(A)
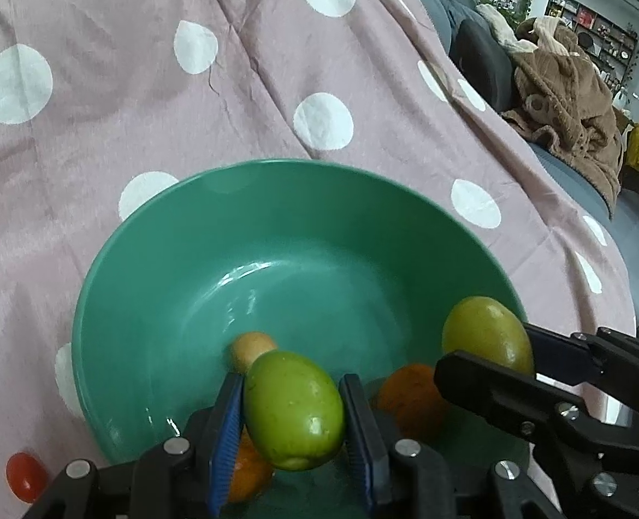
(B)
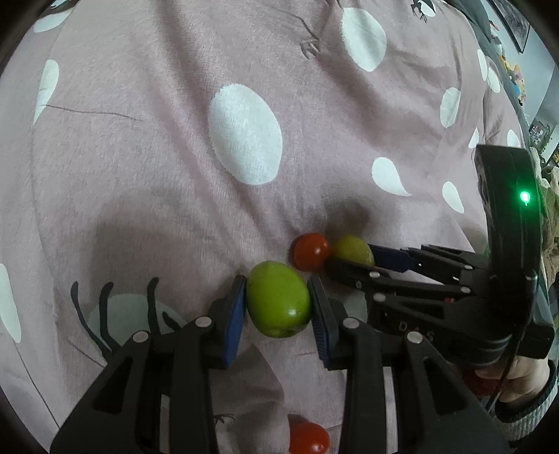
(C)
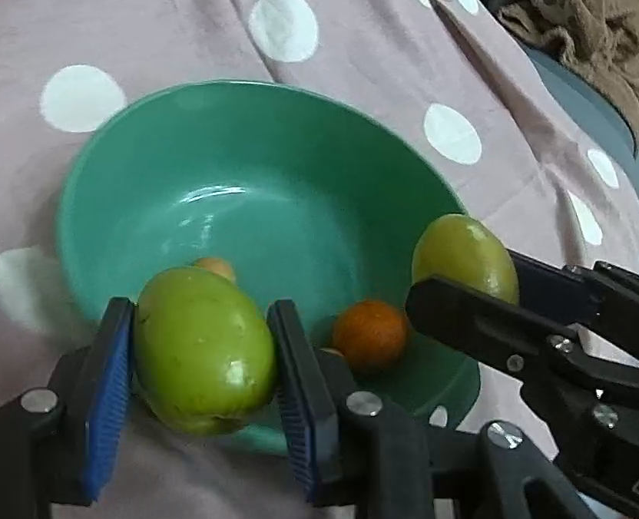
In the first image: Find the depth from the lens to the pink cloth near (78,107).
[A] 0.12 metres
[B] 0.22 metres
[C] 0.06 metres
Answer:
B
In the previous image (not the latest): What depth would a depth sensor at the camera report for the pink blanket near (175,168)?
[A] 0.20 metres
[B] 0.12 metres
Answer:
B
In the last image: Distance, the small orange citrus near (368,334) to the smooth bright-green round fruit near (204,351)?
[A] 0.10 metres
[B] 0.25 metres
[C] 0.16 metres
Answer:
C
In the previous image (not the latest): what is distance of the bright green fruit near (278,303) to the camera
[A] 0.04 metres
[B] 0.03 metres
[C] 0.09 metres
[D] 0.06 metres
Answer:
C
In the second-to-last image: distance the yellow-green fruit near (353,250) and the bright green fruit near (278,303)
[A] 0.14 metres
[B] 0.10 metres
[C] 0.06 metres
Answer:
B
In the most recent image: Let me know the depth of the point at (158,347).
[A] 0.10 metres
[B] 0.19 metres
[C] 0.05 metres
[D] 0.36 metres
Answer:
A
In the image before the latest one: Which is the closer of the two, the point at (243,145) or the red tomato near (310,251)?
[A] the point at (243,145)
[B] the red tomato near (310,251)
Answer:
A
